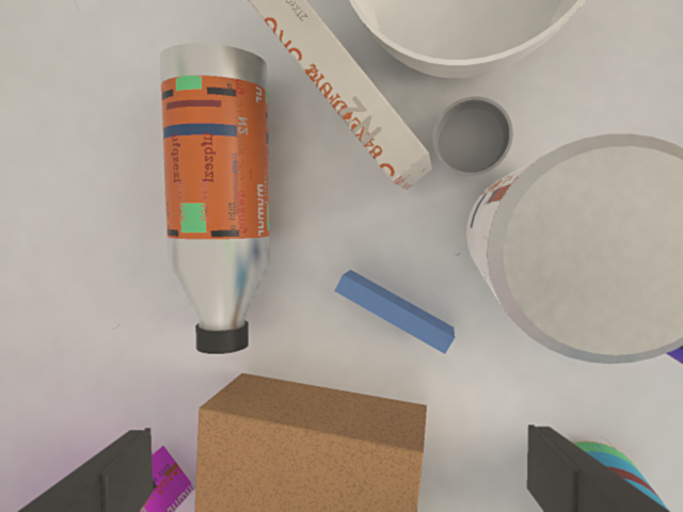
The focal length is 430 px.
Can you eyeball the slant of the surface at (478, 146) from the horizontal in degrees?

approx. 0 deg

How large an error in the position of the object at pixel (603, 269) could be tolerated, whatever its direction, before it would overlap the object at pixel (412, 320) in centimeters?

approx. 3.5 centimetres

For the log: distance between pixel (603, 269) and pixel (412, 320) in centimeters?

approx. 12.4 centimetres

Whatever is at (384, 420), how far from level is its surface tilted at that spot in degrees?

approx. 90 deg

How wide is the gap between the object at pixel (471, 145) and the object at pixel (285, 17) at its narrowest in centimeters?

approx. 0.5 centimetres

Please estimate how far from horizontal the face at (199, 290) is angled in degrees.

approx. 26 deg

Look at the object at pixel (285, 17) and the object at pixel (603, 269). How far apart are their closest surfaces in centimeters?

approx. 3.0 centimetres

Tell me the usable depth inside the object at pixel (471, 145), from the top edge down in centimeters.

approx. 1.3 centimetres

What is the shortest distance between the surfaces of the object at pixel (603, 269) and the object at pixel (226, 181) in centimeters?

approx. 10.9 centimetres

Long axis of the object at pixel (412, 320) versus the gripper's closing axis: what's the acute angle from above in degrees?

approx. 28 deg

